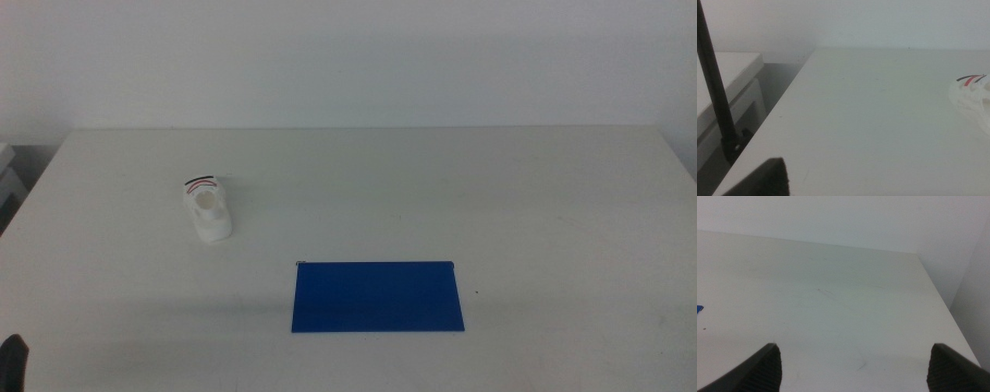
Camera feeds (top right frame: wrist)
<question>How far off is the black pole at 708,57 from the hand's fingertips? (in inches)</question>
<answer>Roughly 15.2 inches.</answer>
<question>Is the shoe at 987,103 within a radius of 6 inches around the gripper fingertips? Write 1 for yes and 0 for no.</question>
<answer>0</answer>
